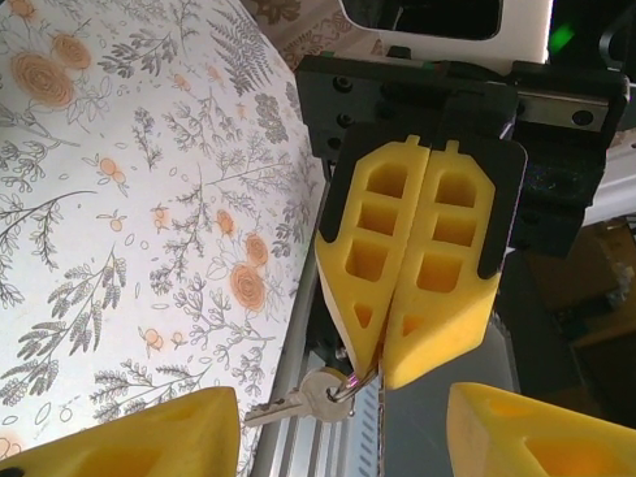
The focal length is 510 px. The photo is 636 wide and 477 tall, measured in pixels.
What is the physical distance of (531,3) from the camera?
120mm

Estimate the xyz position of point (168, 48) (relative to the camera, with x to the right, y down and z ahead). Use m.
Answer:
(-0.132, -0.168, 0.444)

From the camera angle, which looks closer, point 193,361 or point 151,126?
point 193,361

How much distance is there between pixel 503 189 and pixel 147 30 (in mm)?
391

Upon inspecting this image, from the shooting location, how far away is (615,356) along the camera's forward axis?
464.5 cm

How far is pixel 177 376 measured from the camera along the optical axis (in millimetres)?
318

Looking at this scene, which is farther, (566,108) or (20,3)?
(20,3)

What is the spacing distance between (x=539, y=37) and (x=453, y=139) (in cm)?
3.7

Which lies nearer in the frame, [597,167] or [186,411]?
[186,411]

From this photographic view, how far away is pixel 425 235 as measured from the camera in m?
0.133

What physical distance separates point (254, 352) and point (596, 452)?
33.1 cm

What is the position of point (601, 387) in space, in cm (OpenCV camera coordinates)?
(251.4, 132.6, 441.7)

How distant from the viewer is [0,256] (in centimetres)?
25.7

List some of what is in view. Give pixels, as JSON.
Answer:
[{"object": "small silver key", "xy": [304, 402]}]

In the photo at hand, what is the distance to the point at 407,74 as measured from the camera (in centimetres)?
15.3

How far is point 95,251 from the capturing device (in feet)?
0.998

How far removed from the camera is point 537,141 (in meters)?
0.165

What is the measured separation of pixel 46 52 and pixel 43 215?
4.72 inches
